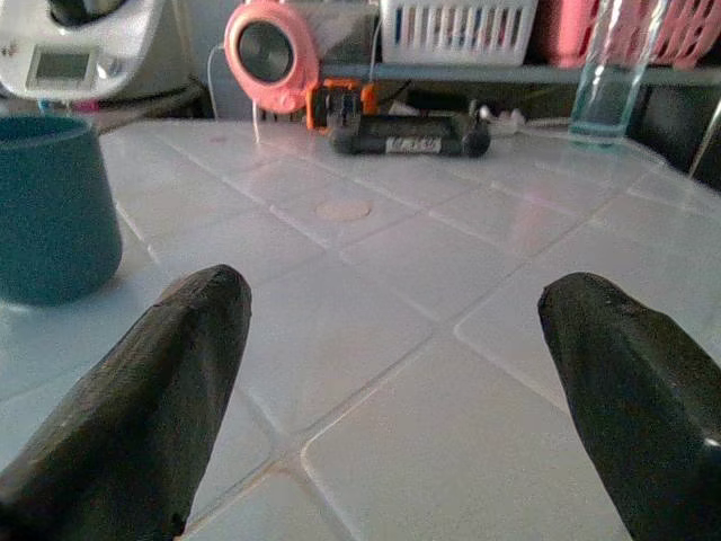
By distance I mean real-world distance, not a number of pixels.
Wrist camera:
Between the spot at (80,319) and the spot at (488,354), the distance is 0.221 meters.
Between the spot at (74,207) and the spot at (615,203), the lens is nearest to the spot at (74,207).
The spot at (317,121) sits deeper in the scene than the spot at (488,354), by 0.391 meters.
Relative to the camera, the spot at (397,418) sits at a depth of 0.197 meters.
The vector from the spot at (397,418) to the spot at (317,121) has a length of 0.508 meters.
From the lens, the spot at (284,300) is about 0.272 meters away.
